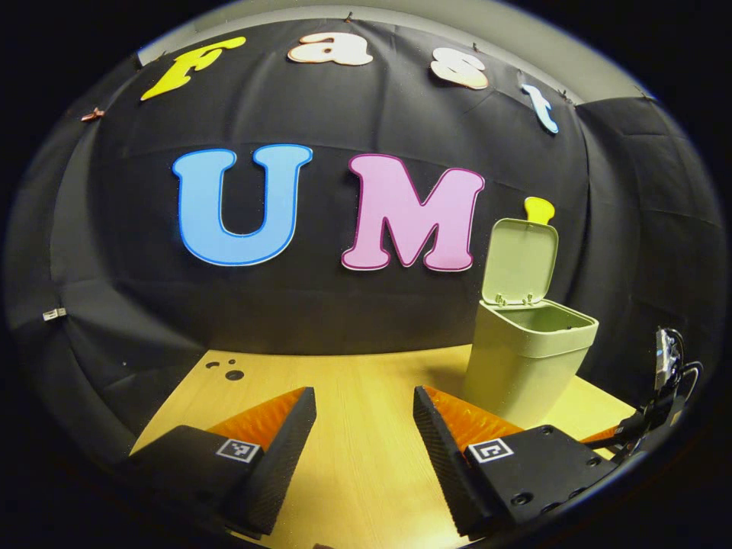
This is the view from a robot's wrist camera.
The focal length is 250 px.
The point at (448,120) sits 49.7 centimetres from the camera.
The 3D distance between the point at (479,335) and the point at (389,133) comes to 54.6 centimetres.
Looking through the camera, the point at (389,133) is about 48.4 centimetres away.
